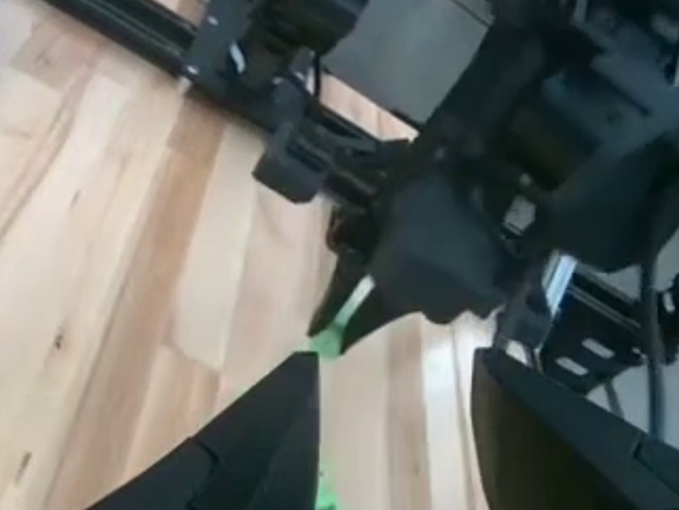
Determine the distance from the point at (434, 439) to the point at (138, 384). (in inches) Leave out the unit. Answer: 9.7
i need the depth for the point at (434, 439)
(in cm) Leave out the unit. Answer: 54.8
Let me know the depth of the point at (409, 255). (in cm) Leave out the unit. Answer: 30.7
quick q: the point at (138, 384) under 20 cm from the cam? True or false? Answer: False
